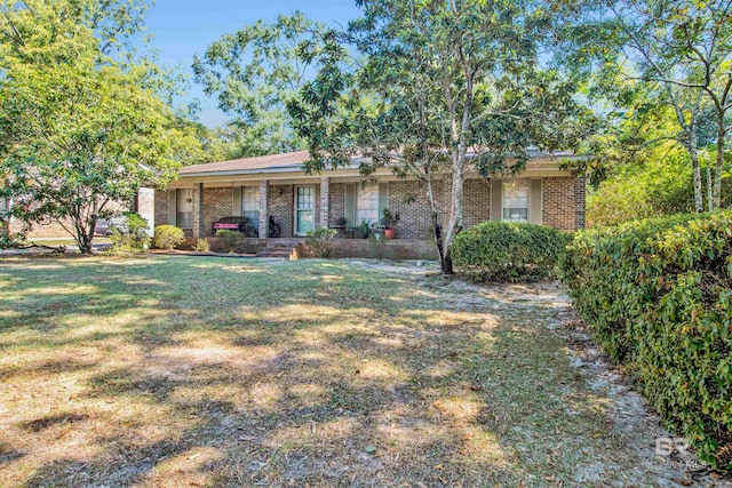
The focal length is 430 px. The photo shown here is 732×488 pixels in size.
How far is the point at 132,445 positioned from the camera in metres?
2.46

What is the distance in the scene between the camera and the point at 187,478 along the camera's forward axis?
2.15 meters

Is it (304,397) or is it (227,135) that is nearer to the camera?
(304,397)

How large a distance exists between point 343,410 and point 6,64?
25411 millimetres

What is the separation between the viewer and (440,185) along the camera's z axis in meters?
14.5

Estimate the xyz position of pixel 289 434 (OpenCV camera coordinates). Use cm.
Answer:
(-46, 115, 260)

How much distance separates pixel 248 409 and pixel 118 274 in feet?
23.1

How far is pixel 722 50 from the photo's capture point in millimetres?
7363

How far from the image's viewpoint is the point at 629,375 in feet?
11.5

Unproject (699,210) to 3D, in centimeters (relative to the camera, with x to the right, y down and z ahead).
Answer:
(660, -66, 852)

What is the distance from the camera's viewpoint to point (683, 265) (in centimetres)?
233

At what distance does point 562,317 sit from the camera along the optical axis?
5602 mm

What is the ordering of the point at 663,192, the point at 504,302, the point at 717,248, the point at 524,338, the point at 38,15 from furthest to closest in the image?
the point at 38,15
the point at 663,192
the point at 504,302
the point at 524,338
the point at 717,248

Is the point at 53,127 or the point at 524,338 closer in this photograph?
the point at 524,338

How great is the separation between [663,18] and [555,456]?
778 cm

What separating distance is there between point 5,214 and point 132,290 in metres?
7.96

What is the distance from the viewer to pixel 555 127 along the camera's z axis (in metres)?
9.51

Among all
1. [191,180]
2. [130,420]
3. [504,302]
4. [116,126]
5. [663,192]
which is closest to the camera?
[130,420]

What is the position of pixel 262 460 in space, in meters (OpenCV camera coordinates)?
(-0.56, 1.17, 2.33)

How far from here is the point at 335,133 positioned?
952 cm

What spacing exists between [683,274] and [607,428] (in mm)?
1112

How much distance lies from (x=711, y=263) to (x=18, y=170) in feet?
45.4

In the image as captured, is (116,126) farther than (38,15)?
No
